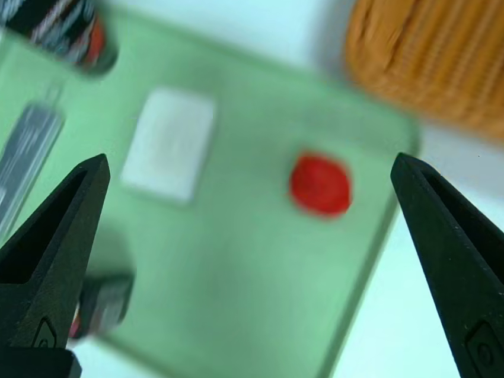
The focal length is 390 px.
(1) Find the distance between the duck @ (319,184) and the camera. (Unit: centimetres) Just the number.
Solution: 27.9
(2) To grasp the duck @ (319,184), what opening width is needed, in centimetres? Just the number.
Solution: 4.8
